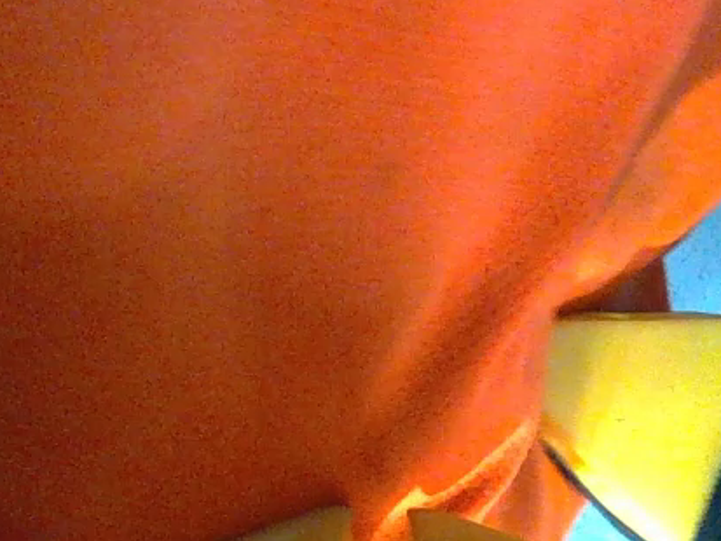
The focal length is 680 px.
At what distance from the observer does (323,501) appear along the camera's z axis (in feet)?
0.31

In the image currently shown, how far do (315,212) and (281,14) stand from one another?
0.074 ft

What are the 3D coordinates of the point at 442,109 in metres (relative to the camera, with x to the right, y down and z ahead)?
(0.011, -0.021, 0.090)

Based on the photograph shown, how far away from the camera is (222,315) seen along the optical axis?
7.7cm

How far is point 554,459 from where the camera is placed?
0.14 metres

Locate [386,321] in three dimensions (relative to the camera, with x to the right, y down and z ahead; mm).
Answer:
(4, 7, 94)

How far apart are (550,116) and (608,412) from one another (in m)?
0.07

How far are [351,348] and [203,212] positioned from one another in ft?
0.10

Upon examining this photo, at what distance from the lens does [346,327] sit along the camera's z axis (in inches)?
3.53

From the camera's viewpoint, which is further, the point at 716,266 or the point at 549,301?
the point at 716,266

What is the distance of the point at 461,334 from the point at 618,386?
51mm

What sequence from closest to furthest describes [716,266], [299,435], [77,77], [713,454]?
[77,77], [299,435], [713,454], [716,266]

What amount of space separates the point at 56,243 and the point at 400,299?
0.05 metres

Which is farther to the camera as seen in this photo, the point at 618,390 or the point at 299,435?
the point at 618,390

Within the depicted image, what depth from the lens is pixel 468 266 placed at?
10.4 centimetres

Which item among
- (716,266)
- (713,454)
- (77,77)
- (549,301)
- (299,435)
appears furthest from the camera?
(716,266)

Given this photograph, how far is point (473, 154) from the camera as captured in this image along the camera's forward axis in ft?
0.31

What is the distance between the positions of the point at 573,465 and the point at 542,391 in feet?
0.07

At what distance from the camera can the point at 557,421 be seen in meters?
0.14

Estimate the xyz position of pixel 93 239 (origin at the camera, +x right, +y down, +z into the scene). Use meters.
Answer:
(-0.026, -0.003, 0.066)

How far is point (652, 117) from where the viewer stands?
123 mm

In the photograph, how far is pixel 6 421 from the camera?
2.49 inches
